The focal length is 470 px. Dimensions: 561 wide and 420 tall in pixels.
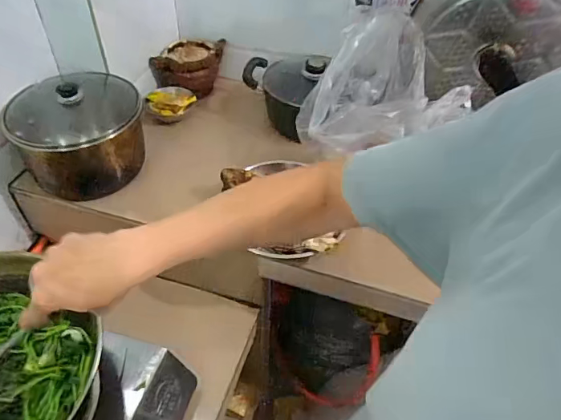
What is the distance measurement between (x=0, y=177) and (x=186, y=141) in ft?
1.143

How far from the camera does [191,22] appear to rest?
3.442 feet

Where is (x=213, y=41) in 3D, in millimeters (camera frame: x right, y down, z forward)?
(-152, -379, 1046)

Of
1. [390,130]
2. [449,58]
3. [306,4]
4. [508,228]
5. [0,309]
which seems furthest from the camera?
[306,4]

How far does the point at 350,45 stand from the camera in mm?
809

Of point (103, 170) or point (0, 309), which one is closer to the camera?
point (0, 309)

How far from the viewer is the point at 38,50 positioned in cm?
82.5

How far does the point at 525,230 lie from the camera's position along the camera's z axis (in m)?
0.237

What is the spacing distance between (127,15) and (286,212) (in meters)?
0.661

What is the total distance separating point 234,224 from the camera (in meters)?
0.421

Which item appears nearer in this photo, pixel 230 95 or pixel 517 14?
pixel 517 14

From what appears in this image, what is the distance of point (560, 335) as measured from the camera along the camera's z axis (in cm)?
21.8

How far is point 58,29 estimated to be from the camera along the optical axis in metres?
0.837

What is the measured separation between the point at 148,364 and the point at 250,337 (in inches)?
9.10

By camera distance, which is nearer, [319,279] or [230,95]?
[319,279]

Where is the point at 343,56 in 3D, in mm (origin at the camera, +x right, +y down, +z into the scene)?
(107, -263, 814)

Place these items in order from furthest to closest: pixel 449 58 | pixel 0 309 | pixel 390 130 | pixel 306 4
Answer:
pixel 306 4
pixel 449 58
pixel 390 130
pixel 0 309

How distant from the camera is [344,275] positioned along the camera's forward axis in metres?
0.743

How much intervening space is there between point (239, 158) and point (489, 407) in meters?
0.745

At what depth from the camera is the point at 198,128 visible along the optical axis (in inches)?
37.94

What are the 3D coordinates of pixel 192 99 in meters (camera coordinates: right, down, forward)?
(-0.184, -0.229, 0.963)

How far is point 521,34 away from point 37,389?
932 mm

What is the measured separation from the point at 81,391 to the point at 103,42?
63.8 centimetres
